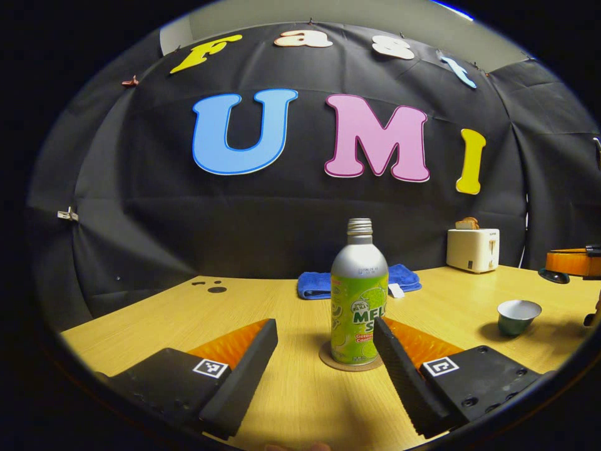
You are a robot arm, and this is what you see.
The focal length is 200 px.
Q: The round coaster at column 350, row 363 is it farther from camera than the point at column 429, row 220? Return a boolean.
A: False
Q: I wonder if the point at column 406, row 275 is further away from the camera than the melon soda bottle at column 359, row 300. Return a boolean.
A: True
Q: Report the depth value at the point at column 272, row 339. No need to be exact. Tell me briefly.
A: Maybe 12 cm.
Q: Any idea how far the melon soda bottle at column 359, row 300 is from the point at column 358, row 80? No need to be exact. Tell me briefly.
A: Just about 63 cm.
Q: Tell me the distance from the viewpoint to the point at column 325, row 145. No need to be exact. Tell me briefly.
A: Roughly 47 cm.
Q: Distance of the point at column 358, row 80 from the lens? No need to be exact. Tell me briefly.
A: 43 cm from the camera.
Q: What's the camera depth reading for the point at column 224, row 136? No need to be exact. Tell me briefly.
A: 46 cm, roughly.
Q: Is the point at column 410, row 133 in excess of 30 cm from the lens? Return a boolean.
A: True
